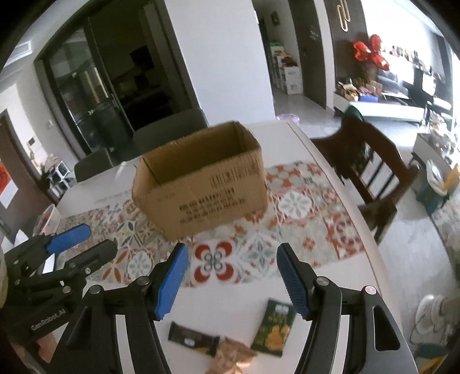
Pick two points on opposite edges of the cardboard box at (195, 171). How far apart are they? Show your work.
Actual size ≈ 20.3 cm
Opposite edges: (182, 137), (217, 225)
Size in the image = √((217 − 182)² + (225 − 137)²) = 95 px
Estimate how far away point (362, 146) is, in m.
0.476
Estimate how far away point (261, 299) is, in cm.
25.1
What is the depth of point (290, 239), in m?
0.312
